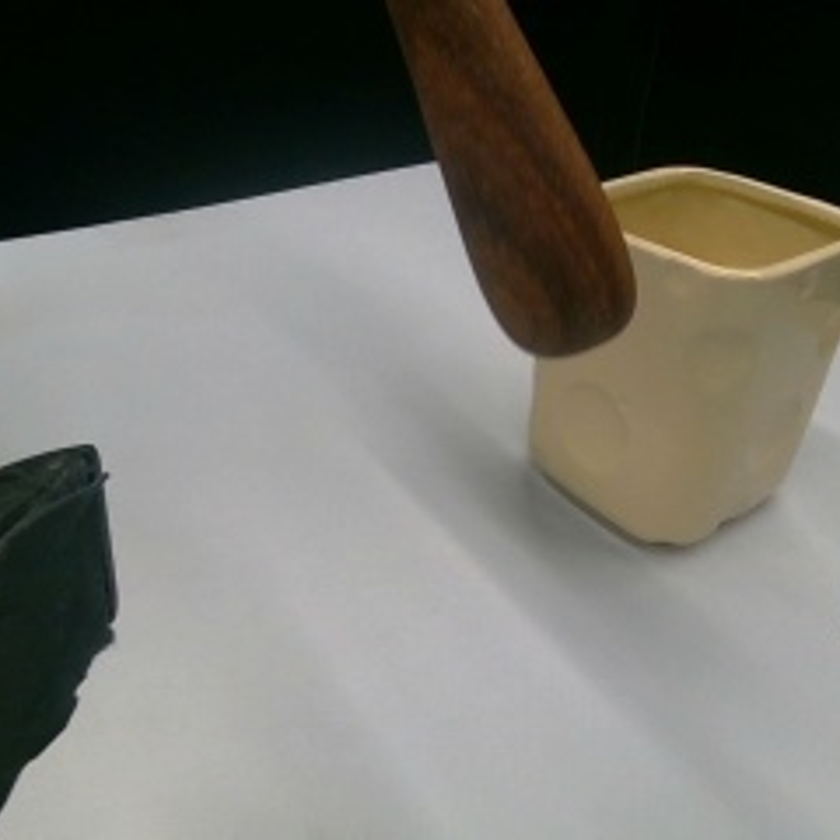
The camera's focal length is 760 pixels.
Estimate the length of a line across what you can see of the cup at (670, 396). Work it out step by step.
Actual span ≈ 13.2 cm
Opposite edges: (621, 529), (751, 182)
Apparent span = √((751 - 621)² + (529 - 182)²) = 371 px
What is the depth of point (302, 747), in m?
0.209
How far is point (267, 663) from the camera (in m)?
0.232
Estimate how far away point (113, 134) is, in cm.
71.1
